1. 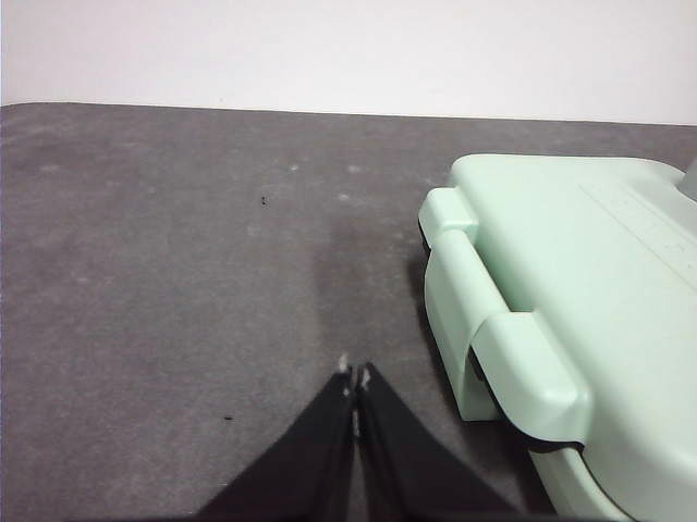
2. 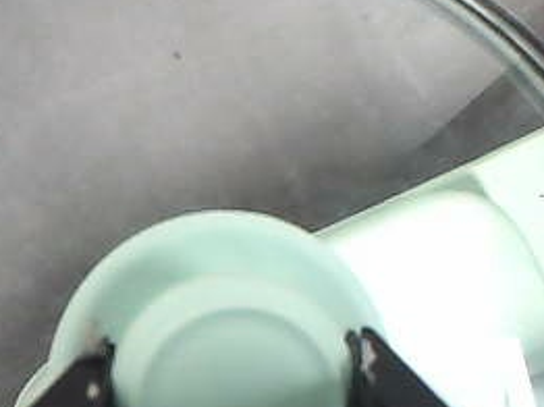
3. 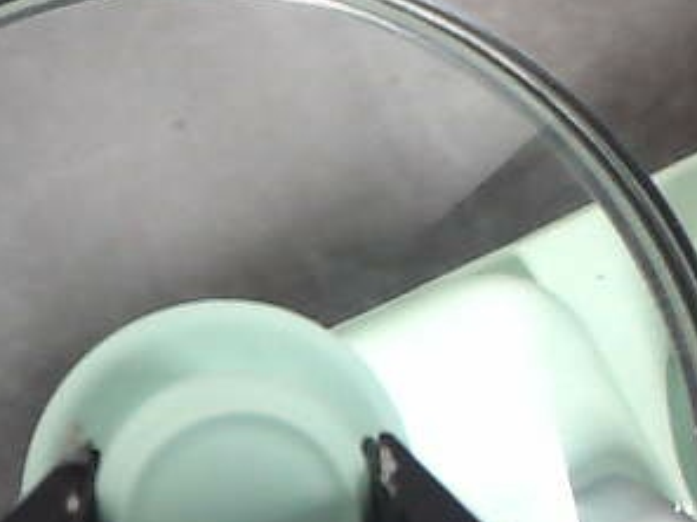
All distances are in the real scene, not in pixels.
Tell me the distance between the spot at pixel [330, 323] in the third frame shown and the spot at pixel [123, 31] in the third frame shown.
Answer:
It comes to 0.124 metres.
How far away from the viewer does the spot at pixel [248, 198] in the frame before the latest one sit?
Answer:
About 0.363 metres.
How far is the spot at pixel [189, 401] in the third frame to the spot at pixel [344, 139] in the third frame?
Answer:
Just about 0.273 metres.
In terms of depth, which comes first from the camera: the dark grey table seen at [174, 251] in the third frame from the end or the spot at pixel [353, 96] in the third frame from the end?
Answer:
The closer one is the dark grey table seen at [174, 251] in the third frame from the end.
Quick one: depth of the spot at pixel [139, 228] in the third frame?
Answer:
It's 0.357 metres away.
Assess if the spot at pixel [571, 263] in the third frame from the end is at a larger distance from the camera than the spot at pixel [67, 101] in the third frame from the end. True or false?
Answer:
False
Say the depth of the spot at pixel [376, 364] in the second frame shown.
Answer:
About 0.111 metres from the camera.
